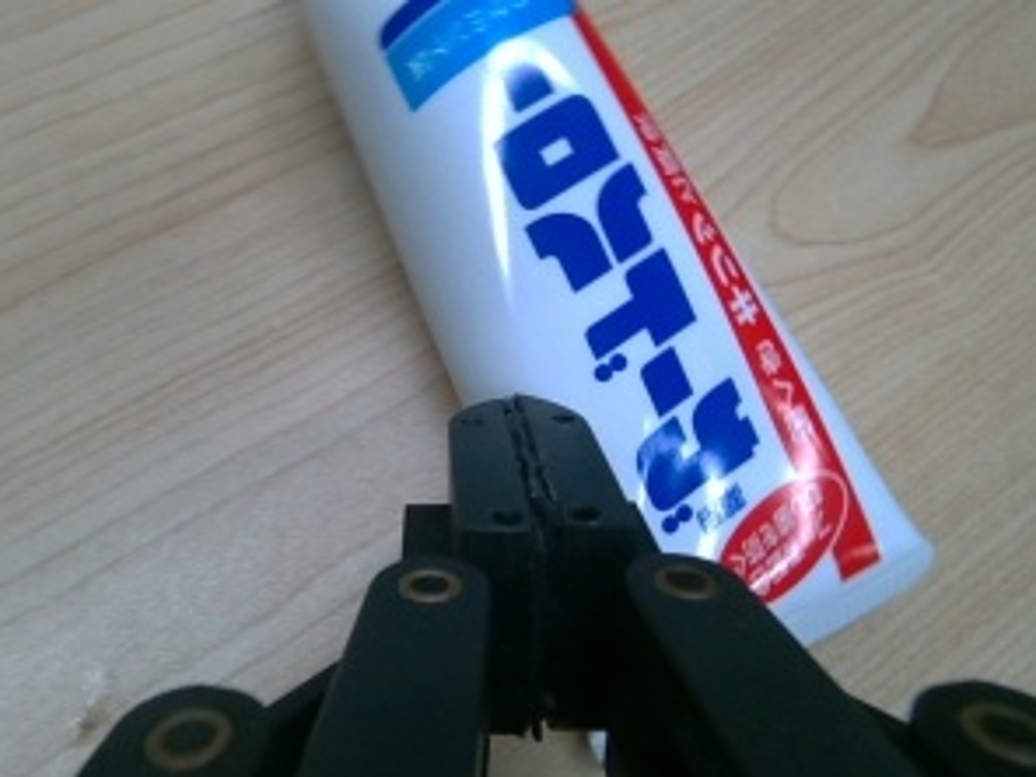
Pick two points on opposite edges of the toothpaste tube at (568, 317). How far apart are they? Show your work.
Actual span: about 4.5 cm
Edges: (459, 388), (715, 224)
Span in the image = sqrt((715 - 459)^2 + (388 - 224)^2) = 304 px
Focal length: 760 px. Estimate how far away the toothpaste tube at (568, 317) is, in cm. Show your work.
Depth = focal length * actual span / span in the image = 760 * 4.5 / 304 = 11.2 cm
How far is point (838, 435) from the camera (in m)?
0.109
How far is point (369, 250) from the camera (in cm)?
13.6
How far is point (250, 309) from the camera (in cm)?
13.0
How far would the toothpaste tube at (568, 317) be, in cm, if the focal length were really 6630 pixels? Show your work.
Depth = focal length * actual span / span in the image = 6630 * 4.5 / 304 = 98.1 cm
